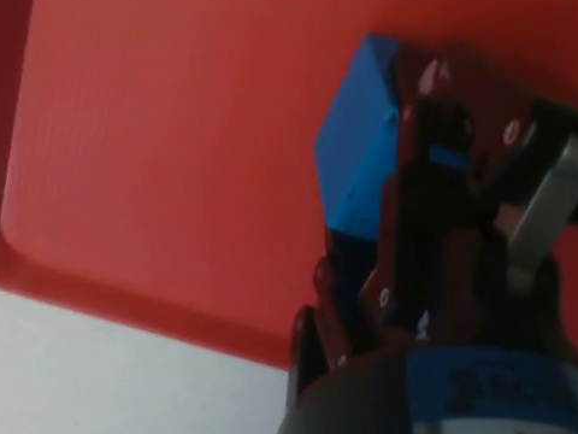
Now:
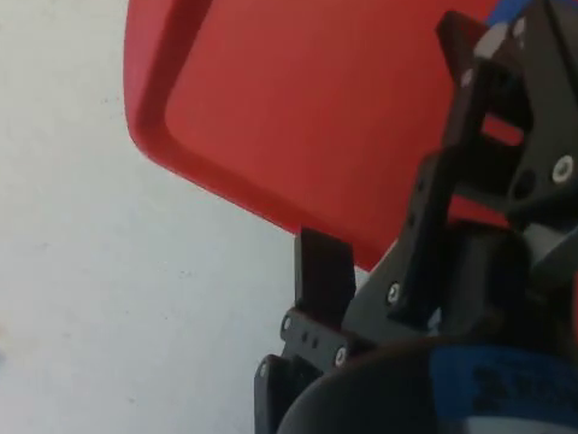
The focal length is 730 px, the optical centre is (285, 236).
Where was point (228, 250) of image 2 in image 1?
[124, 357]
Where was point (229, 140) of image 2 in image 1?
[86, 244]
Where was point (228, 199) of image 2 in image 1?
[99, 311]
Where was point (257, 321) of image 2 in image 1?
[180, 424]
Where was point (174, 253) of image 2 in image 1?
[65, 370]
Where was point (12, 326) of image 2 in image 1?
out of view
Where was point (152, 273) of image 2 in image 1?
[47, 393]
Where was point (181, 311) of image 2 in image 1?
[93, 427]
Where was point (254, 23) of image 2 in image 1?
[73, 113]
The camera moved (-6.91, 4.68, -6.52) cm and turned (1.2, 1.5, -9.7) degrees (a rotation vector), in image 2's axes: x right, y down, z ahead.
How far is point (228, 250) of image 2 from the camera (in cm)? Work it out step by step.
Same point in image 1: (124, 357)
Lens distortion: small
Corrected for the turn = (124, 357) rotated by (-1.2, -1.5, 9.7) degrees = (84, 343)
Shift in x = 84 - 228 = -144 px
Pixels from centre = 84 - 285 = -201 px
Depth = (focal length * move right - pixels from centre * move ahead) / shift = (730 * (-6.91) - (-201) * (-6.52)) / (-144) = (-5044.3 - 1310.52) / (-144) = -6354.82 / (-144) = 44.1 cm
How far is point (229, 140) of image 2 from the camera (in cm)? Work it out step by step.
Same point in image 1: (86, 244)
Lens distortion: small
Corrected for the turn = (86, 244) rotated by (-1.2, -1.5, 9.7) degrees = (66, 224)
Shift in x = 66 - 229 = -163 px
Pixels from centre = 66 - 285 = -219 px
Depth = (focal length * move right - pixels from centre * move ahead) / shift = (730 * (-6.91) - (-219) * (-6.52)) / (-163) = (-5044.3 - 1427.88) / (-163) = -6472.18 / (-163) = 39.7 cm
